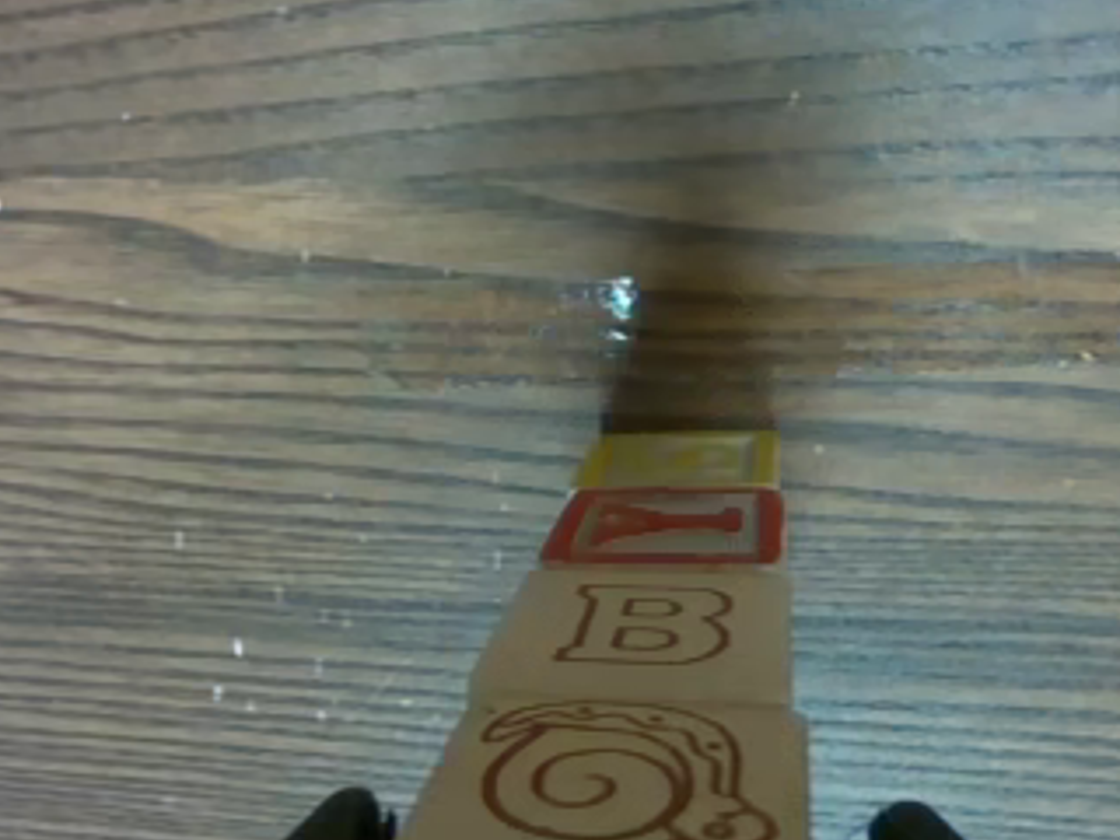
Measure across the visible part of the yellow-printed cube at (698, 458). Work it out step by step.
True span ≈ 2.9 cm
Edges: (585, 461), (774, 457)
Apparent span = √((774 - 585)² + (461 - 457)²) = 189 px
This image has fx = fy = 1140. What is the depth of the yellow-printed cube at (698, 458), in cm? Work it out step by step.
Depth = focal length × true span / apparent span = 1140 × 2.9 / 189 = 17.5 cm
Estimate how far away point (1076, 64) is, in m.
0.170
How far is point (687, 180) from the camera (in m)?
0.181
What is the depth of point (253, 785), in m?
0.219
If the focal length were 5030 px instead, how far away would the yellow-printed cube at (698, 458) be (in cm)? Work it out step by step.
Depth = focal length × true span / apparent span = 5030 × 2.9 / 189 = 77.2 cm
